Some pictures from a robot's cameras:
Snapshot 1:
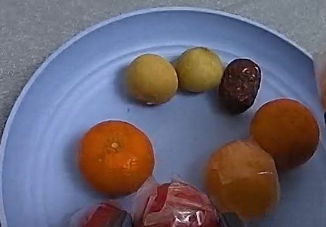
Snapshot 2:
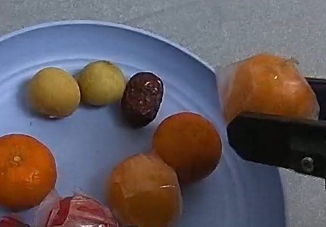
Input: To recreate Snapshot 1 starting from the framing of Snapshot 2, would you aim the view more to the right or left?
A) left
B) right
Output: A) left
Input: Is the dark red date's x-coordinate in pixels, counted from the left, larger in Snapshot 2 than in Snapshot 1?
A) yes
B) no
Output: B) no
